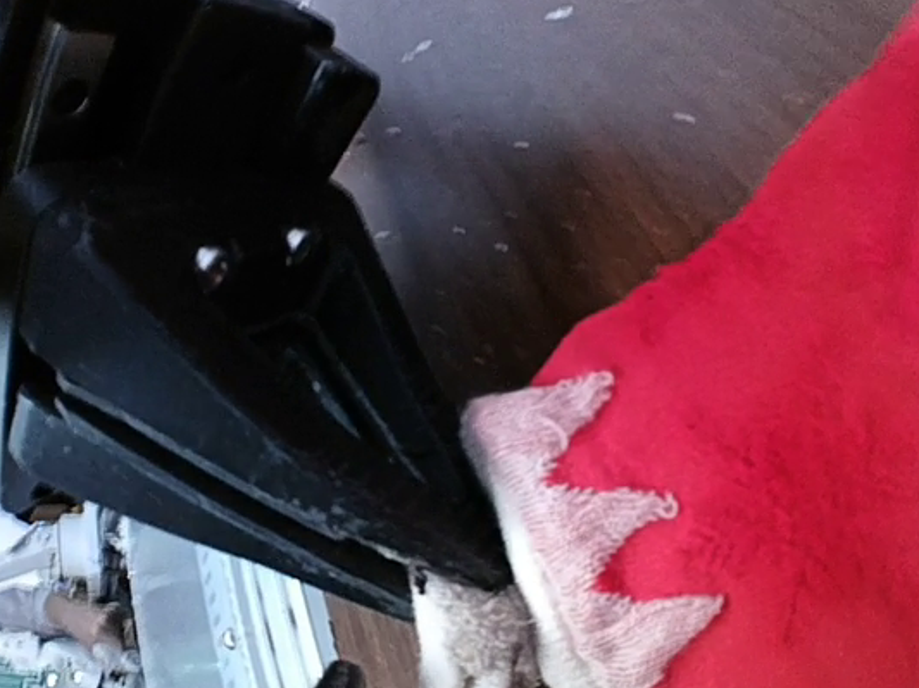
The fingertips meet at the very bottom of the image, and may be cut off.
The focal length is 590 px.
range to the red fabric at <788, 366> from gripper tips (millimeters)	76
